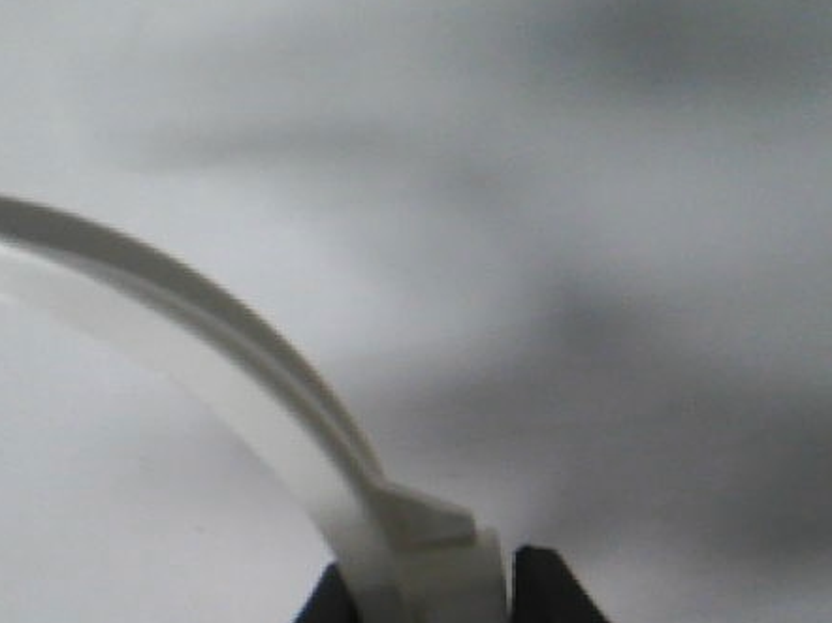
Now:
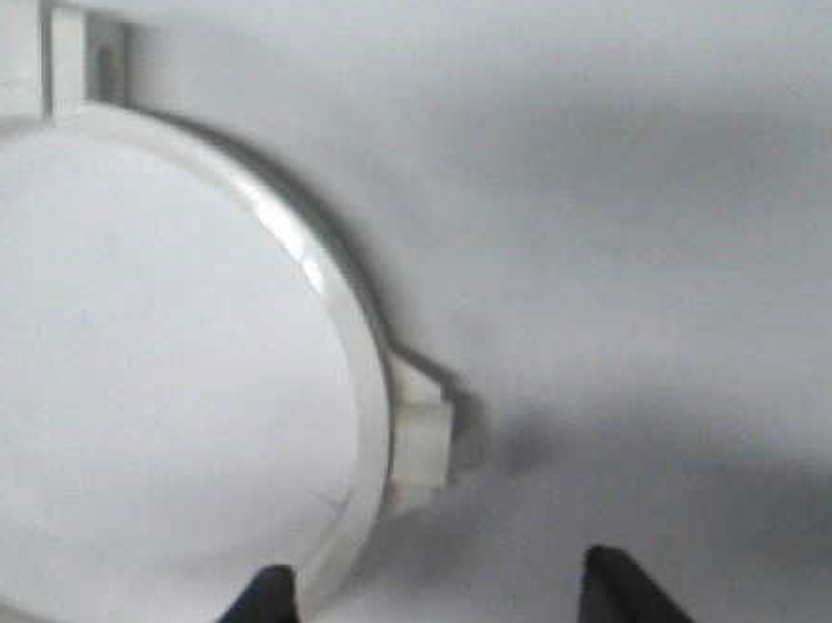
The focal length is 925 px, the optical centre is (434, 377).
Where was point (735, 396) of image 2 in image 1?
[314, 285]
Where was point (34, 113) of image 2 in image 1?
out of view
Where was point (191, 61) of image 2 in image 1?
out of view
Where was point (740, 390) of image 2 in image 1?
[317, 278]
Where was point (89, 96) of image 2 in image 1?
out of view
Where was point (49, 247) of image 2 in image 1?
out of view
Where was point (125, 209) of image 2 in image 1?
out of view
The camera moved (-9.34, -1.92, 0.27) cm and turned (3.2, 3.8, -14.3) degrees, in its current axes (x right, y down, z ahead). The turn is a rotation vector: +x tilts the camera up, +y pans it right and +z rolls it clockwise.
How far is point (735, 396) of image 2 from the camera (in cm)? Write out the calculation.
Match in image 1: (314, 285)
Lens distortion: small
Without the rotation = (314, 285) rotated by (-3.2, -3.8, 14.3) degrees = (273, 301)
Parallax in x = 273 − 735 = -462 px
Pixels from centre = 273 − 434 = -161 px
Depth = (focal length × move right − pixels from centre × move ahead) / parallax = (925 × (-9.34) − (-161) × 0.27) / (-462) = (-8639.5 − (-43.47)) / (-462) = -8596.03 / (-462) = 18.6 cm
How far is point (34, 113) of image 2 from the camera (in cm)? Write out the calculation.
Match in image 1: out of view, so can't triangulate
Estimated depth ≈ 16.5 cm
